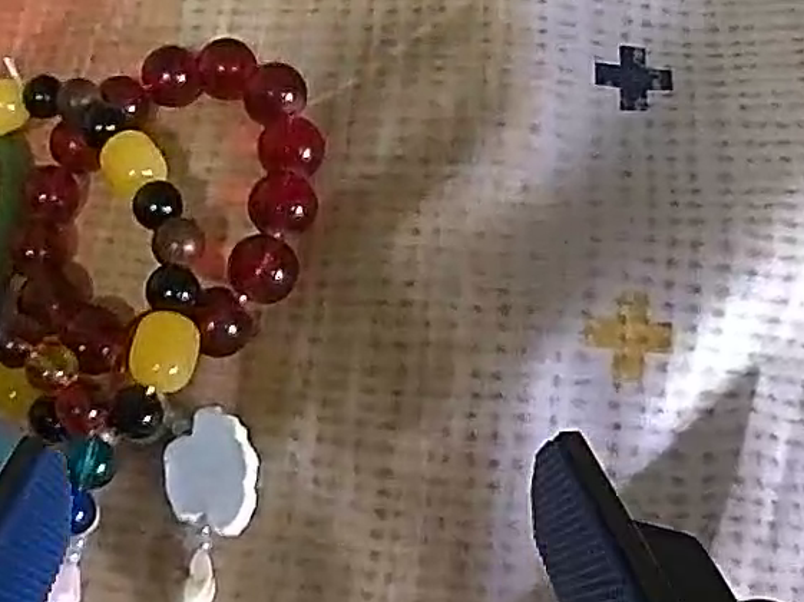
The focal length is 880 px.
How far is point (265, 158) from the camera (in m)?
0.177
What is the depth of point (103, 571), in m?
0.153
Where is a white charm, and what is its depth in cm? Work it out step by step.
Position in the image: (211, 465)
Edge pixels: (210, 407), (210, 529)
Span in the image = 529 − 407 = 122 px
Actual span ≈ 2.2 cm
Depth = focal length × actual span ÷ span in the image = 880 × 2.2 ÷ 122 = 15.9 cm
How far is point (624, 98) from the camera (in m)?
0.171
